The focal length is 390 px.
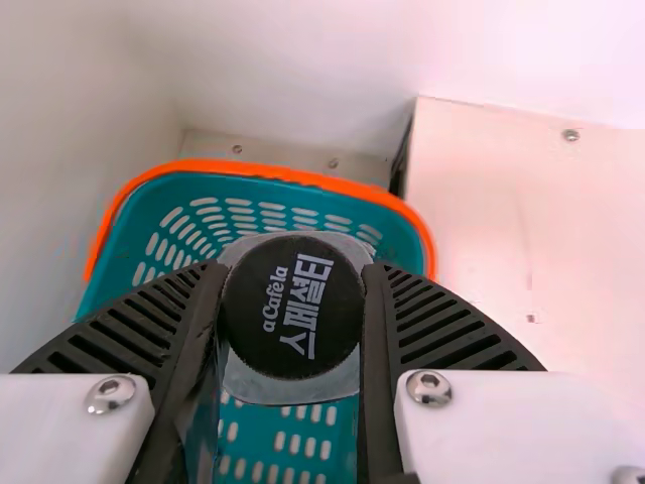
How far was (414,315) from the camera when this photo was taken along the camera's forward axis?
94 millimetres

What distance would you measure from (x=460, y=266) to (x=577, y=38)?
0.222 m

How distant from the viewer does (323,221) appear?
402mm

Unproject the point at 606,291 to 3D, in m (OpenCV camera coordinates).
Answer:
(0.273, 0.054, 0.375)

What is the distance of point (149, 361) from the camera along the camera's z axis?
0.270 feet

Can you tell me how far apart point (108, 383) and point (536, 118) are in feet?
1.571

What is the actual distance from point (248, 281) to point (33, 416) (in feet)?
0.176

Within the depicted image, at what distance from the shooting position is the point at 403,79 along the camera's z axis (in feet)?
1.348

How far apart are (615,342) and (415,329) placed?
1.239 ft

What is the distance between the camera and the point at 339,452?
0.445 m

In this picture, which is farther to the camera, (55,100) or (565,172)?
(565,172)

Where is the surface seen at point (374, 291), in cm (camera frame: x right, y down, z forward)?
(1.4, 1.5, 10.4)

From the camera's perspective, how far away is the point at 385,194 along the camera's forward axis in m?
0.348

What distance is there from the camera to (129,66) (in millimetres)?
434

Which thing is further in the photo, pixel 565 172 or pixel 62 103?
pixel 565 172

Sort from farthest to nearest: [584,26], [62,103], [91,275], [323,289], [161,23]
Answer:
[161,23] → [62,103] → [584,26] → [91,275] → [323,289]

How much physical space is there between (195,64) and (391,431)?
18.11 inches

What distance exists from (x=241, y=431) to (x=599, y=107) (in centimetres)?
52.8

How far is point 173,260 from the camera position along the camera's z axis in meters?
0.408

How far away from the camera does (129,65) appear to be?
433 millimetres

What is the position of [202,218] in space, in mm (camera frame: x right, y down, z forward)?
(-128, -19, 419)

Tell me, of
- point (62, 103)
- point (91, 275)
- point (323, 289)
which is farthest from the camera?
point (62, 103)
